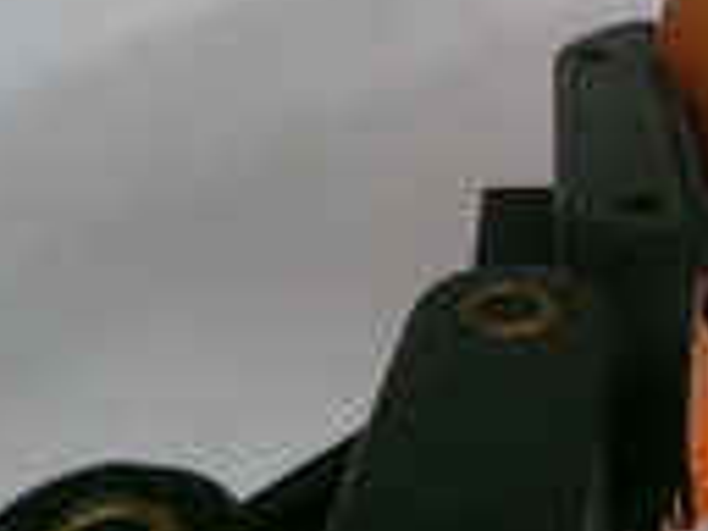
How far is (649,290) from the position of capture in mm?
78

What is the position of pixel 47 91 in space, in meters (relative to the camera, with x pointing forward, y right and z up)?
(0.220, -0.051, 0.030)

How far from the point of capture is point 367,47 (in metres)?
0.233

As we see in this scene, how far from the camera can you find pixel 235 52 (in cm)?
22.7

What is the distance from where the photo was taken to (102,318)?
0.213 meters

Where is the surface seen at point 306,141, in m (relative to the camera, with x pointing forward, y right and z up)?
(0.226, -0.008, 0.023)

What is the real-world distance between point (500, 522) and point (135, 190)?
0.550 ft

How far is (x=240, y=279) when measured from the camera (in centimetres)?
21.8

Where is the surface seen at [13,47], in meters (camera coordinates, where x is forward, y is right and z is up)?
(0.220, -0.057, 0.038)

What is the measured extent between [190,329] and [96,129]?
1.51 inches

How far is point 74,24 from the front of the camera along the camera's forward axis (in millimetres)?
223

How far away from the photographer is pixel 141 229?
8.55 inches

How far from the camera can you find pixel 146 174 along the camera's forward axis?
0.720ft

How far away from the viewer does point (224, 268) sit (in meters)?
0.218
